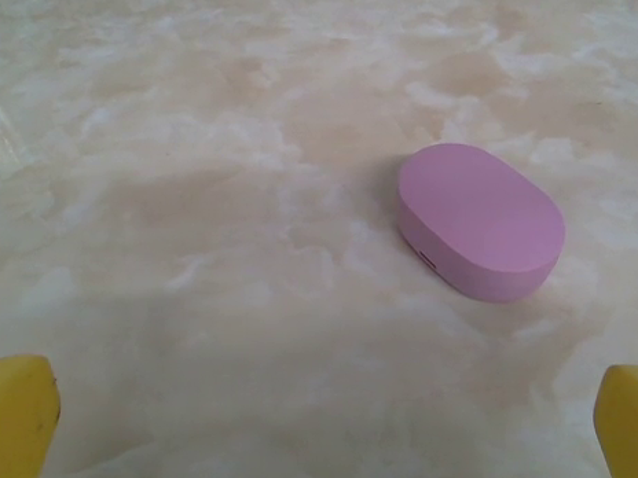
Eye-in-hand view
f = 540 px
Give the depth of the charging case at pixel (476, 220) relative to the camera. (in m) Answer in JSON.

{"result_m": 0.170}

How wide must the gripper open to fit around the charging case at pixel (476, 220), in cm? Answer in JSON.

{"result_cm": 5.9}

